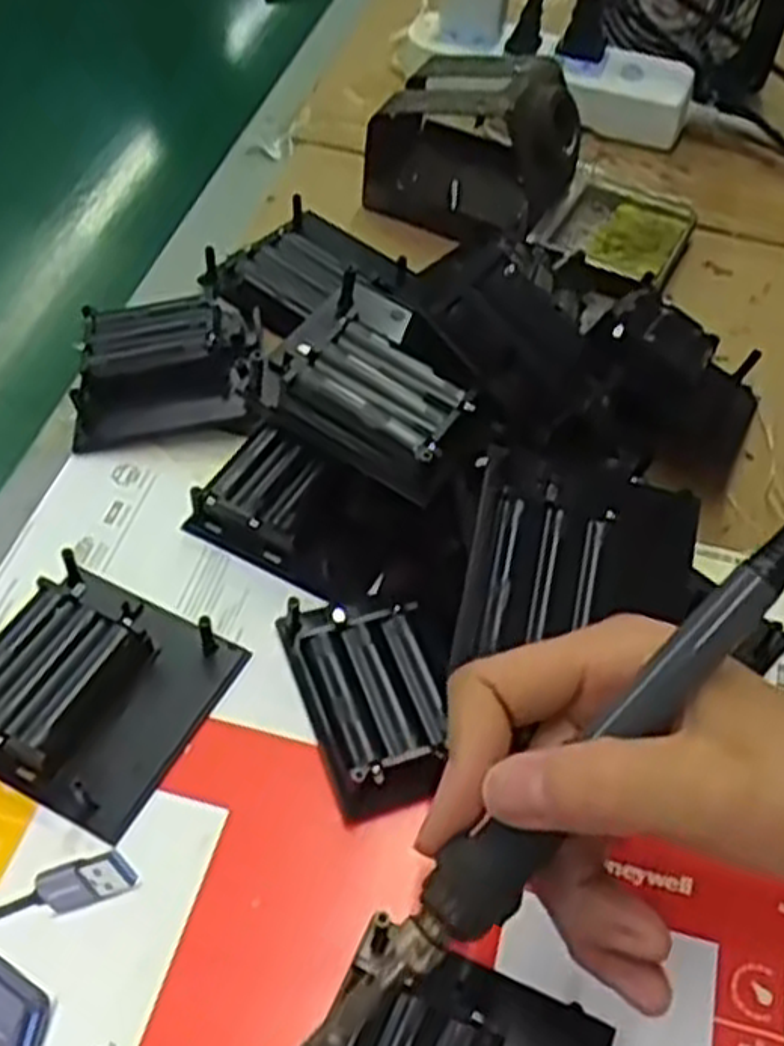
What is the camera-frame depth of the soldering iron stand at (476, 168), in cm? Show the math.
Edge pixels: (364, 149), (579, 149)
Actual span parallel to the image plane ≈ 10.7 cm
Apparent span = 579 − 364 = 215 px
Focal length ≈ 1040 px
Depth = focal length × actual span ÷ apparent span = 1040 × 10.7 ÷ 215 = 51.8 cm
